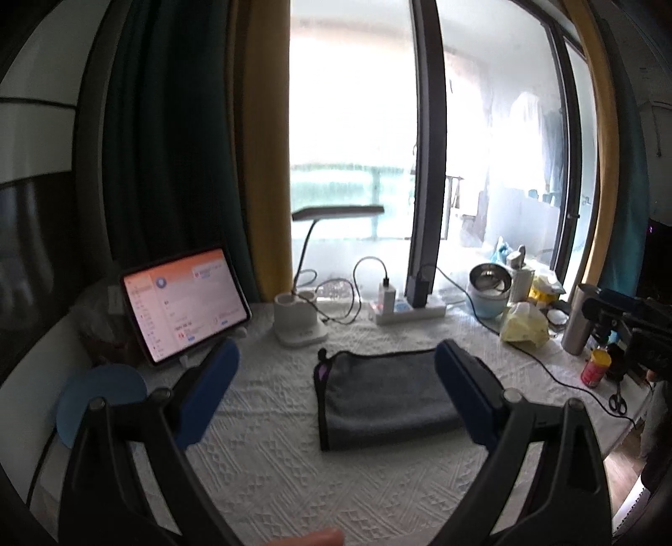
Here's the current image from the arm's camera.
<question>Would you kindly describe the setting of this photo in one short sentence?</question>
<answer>It is an indoor room with a table in front of a large, bright window.</answer>
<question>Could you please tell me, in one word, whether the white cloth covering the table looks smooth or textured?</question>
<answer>Textured</answer>
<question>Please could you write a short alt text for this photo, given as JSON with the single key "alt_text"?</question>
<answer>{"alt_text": "Two dark gripper arms reach over a cloth-covered table with a folded grey cloth, a lit screen and a desk lamp by a bright window."}</answer>
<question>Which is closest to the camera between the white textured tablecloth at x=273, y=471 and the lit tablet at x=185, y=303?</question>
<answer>That would be the white textured tablecloth.</answer>
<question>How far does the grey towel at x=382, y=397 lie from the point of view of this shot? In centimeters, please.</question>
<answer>The depth is 35.3 cm.</answer>
